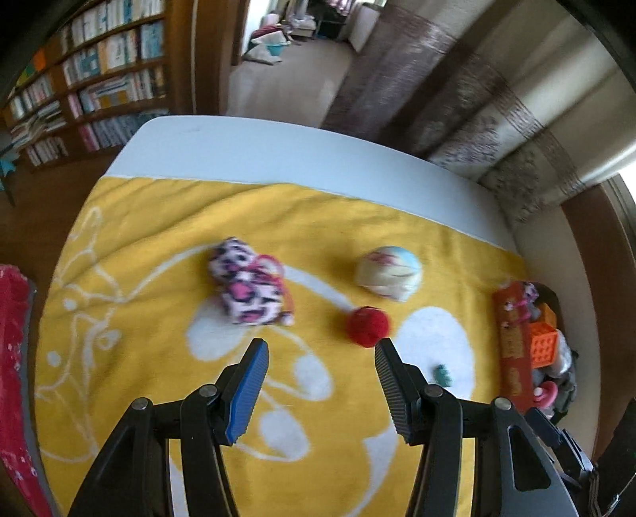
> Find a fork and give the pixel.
not in view
> I'd like the distance from the camera to the red ball. (in centimeters) Just the number.
21.2
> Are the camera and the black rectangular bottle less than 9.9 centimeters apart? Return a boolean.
can't see any black rectangular bottle
> Tell me which of the surface at (280, 391) and the surface at (445, 252) sits nearer to the lens.
surface at (280, 391)
> Is a leopard-print pouch in the frame? Return a boolean.
true
